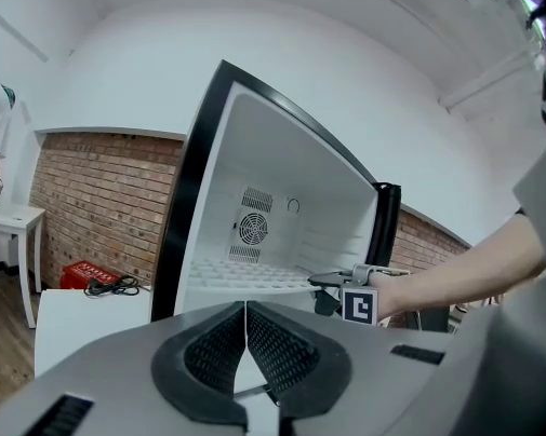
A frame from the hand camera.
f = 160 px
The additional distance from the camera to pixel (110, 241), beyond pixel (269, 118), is 50.9 cm.
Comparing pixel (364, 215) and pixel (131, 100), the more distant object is pixel (131, 100).
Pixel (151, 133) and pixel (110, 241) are 69.9 cm apart.
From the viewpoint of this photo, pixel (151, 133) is 68.7 cm away.
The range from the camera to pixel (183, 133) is 69.0 cm.
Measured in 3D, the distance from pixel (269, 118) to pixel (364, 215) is 30.3 cm.
